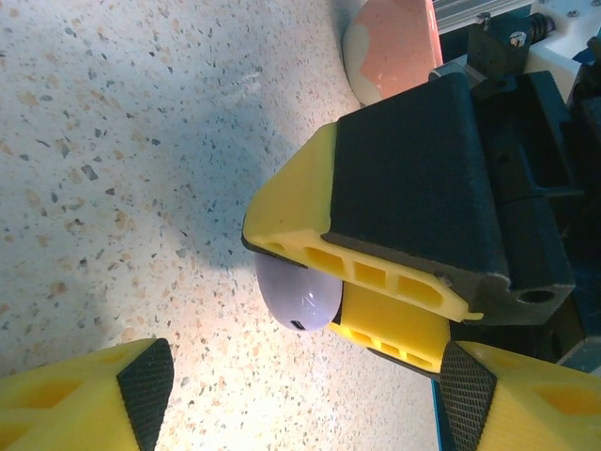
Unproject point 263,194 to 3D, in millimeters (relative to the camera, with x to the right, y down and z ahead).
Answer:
(-11, -9, 110)

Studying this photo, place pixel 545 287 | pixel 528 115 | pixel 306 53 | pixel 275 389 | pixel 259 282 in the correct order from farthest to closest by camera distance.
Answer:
1. pixel 306 53
2. pixel 275 389
3. pixel 259 282
4. pixel 528 115
5. pixel 545 287

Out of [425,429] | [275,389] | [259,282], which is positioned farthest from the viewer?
[425,429]

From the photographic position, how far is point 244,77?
0.593ft

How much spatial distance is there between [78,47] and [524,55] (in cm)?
14.6

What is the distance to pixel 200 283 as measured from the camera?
13.5cm

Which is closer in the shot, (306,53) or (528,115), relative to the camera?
(528,115)

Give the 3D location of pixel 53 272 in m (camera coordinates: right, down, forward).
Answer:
(-0.061, 0.012, 0.090)

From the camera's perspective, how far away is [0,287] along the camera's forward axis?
0.080m

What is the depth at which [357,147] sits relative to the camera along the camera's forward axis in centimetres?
8.9

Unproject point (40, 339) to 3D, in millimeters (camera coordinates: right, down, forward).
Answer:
(-61, 27, 85)

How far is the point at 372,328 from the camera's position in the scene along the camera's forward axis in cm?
13.7

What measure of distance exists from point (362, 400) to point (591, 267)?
221mm

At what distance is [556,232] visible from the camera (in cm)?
6.8

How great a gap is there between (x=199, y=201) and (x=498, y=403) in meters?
0.113

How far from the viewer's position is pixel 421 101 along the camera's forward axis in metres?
0.091

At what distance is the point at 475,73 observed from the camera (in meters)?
0.142

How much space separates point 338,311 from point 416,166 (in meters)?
0.079

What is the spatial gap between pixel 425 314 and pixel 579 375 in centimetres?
6.6

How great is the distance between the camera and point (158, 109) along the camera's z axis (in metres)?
0.128

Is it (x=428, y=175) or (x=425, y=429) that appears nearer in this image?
(x=428, y=175)

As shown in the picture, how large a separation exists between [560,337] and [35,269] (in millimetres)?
125
